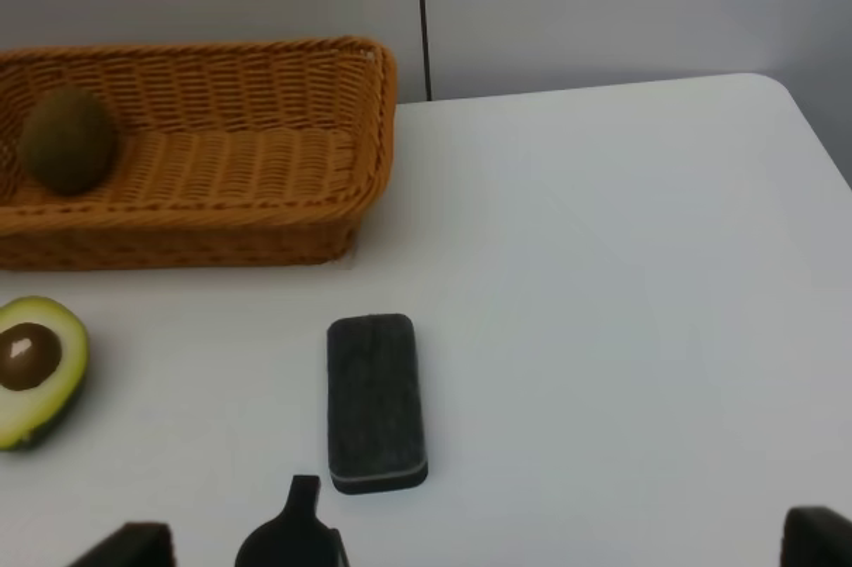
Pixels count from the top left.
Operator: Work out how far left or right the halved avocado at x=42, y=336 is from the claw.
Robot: 21.4 cm left
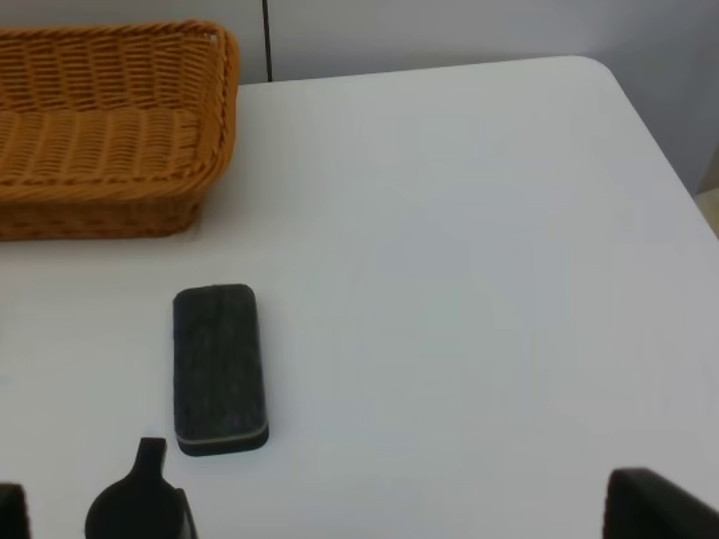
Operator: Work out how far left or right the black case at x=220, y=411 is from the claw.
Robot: 4.0 cm left
